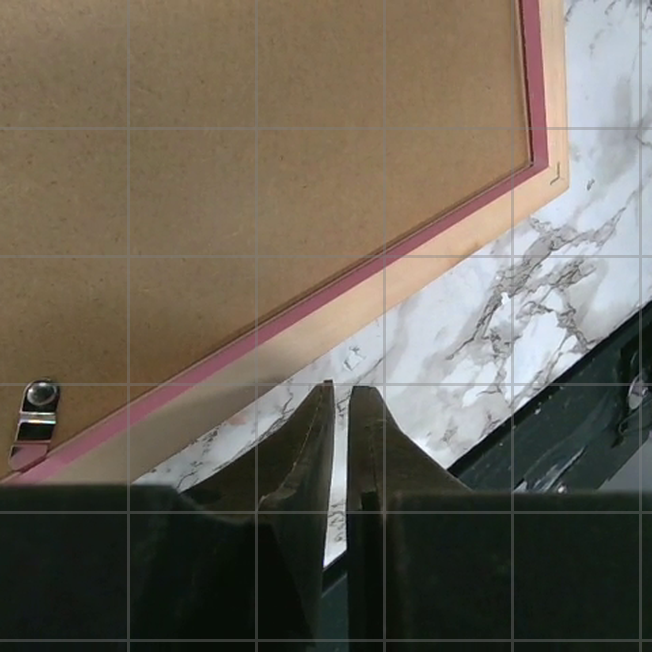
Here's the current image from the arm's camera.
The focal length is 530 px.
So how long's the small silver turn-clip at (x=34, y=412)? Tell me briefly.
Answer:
Maybe 2.3 cm.
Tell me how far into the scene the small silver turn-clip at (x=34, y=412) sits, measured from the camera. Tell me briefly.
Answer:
12.5 cm, roughly.
